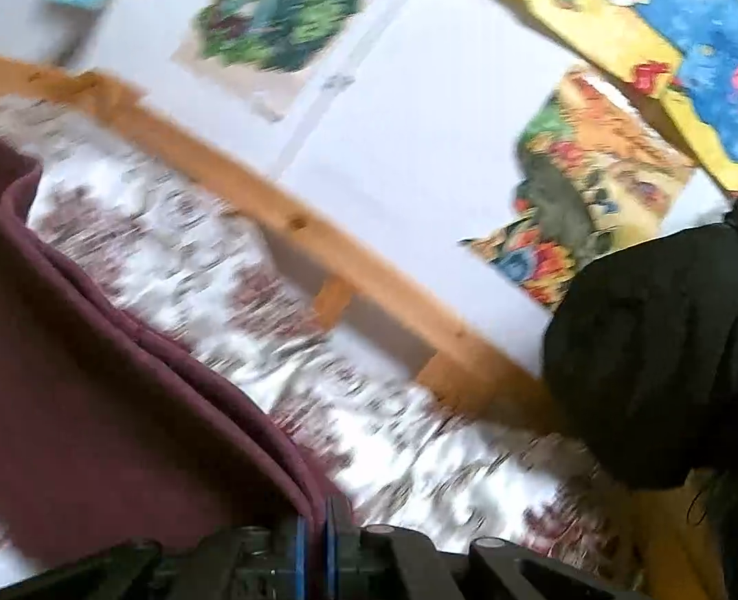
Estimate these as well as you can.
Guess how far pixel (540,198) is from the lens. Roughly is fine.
29 inches
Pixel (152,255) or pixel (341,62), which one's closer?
pixel (152,255)
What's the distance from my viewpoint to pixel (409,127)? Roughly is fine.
30 inches
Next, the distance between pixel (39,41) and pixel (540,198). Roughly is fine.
40 inches
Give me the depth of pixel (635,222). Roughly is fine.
29 inches
